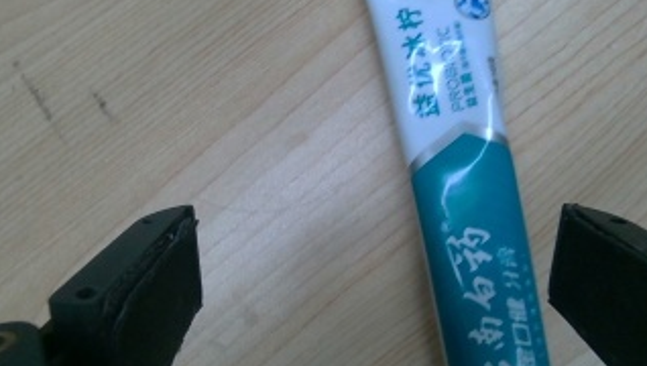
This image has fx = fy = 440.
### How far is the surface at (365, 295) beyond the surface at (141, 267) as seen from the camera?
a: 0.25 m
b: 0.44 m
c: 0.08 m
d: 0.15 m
c

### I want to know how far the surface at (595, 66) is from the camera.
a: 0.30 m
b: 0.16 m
b

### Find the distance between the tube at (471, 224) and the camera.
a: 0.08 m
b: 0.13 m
b

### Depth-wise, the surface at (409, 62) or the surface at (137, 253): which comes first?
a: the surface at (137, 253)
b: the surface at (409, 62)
a

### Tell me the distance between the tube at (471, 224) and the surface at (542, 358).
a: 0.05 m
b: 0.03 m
a

